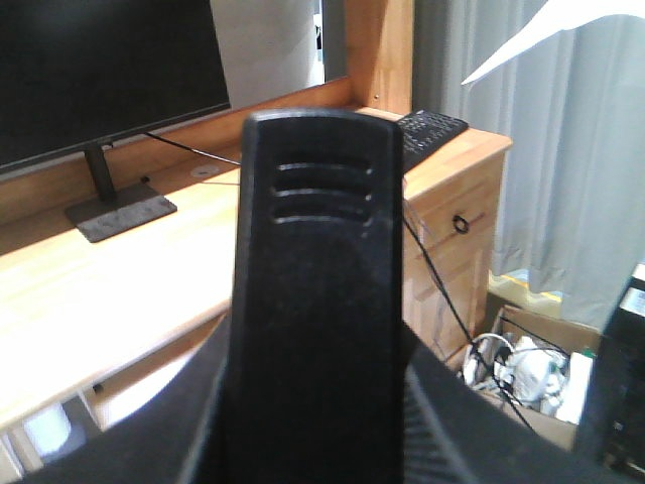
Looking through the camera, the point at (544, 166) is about 5.0 feet away.
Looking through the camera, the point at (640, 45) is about 4.0 feet away.
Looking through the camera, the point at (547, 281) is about 5.6 feet away.
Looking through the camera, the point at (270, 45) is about 5.8 feet away.
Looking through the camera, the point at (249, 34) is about 5.6 feet away.
